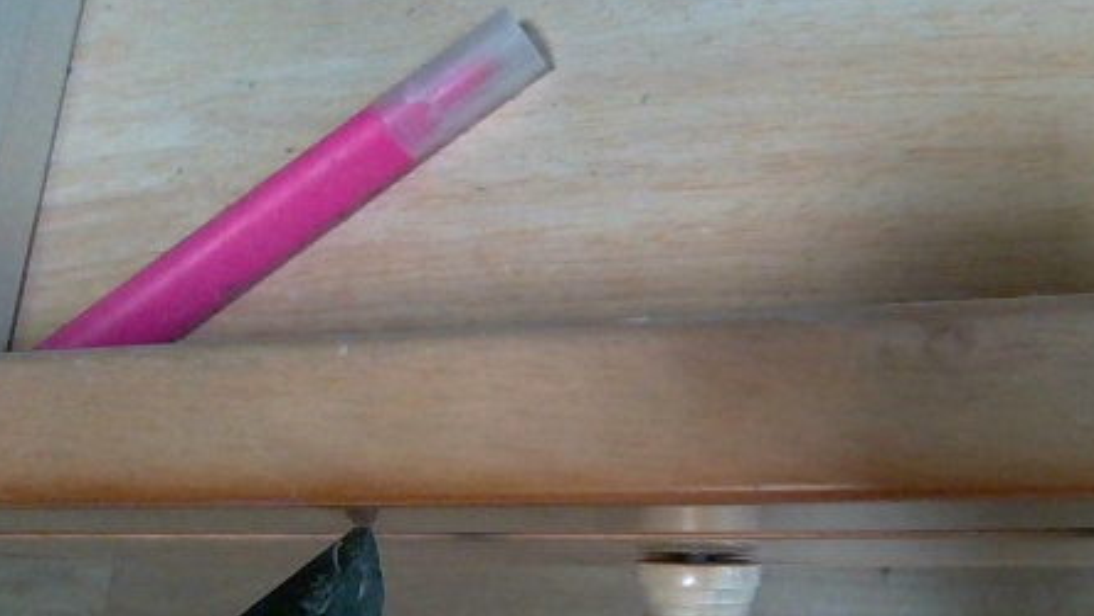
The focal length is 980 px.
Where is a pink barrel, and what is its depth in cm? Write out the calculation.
Pixel: (215, 252)
Endpoints: (204, 224), (250, 288)
Apparent span = sqrt((250 - 204)**2 + (288 - 224)**2) = 79 px
True span ~ 1.7 cm
Depth = focal length * true span / apparent span = 980 * 1.7 / 79 = 21.1 cm
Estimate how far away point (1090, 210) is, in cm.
17.4
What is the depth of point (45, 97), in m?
0.23
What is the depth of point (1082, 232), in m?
0.17
